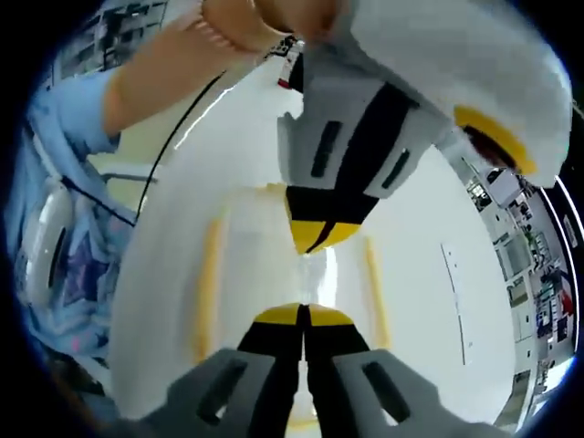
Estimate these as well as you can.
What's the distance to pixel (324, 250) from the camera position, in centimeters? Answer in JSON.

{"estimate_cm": 25}

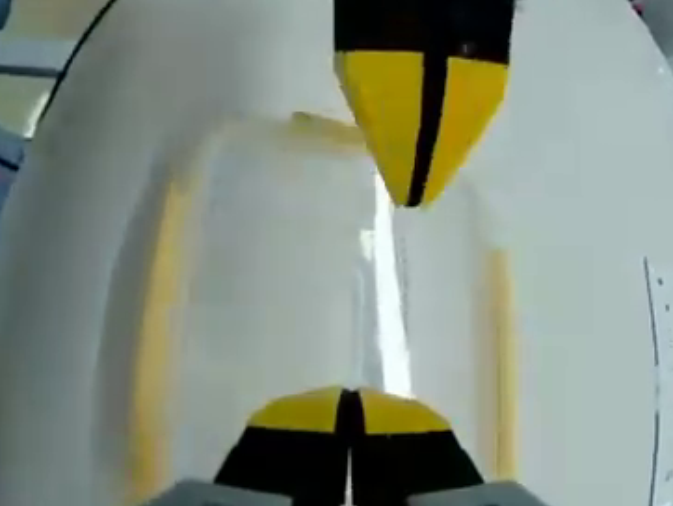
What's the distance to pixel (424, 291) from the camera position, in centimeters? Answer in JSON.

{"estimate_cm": 24}

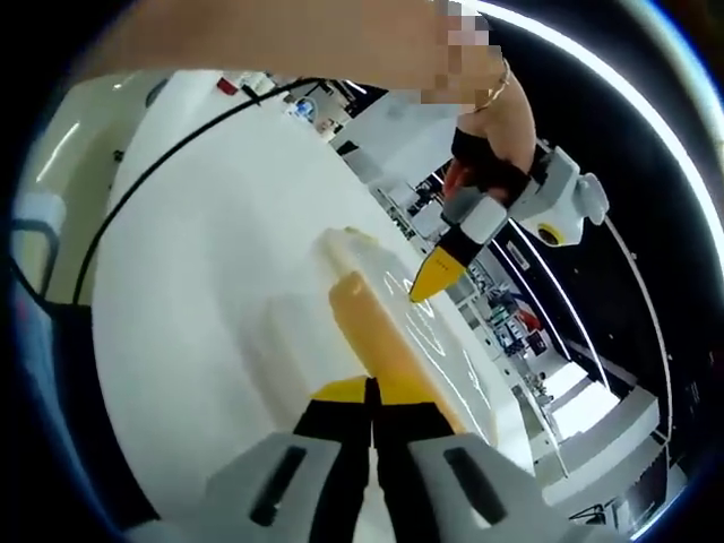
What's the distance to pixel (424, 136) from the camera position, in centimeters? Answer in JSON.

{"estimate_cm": 278}

